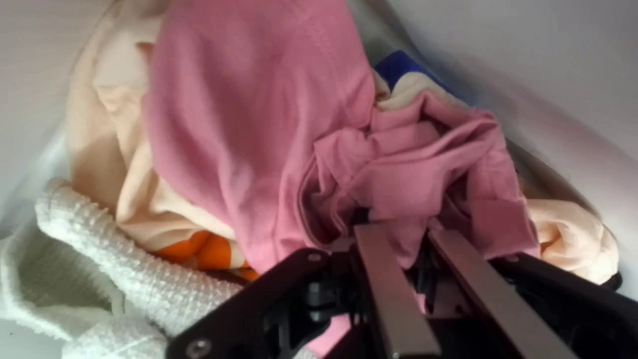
Operator: Could you estimate how far the point at (476, 269) is from the camera? Round it.
Robot: 4 inches.
Operator: closer one? the point at (149, 284) / the point at (330, 190)
Robot: The point at (330, 190).
Operator: Is the point at (408, 327) farther from the camera than the point at (154, 320)? (yes/no)
Robot: No.
Operator: Judging from the image, how far is the point at (21, 216) from the point at (149, 284)? Round it.
Robot: 4 inches.
Operator: depth of the point at (213, 238)
Round it.
Robot: 7 inches.
Operator: In this picture, how far from the camera is the point at (21, 216)? Round it.
Robot: 8 inches.
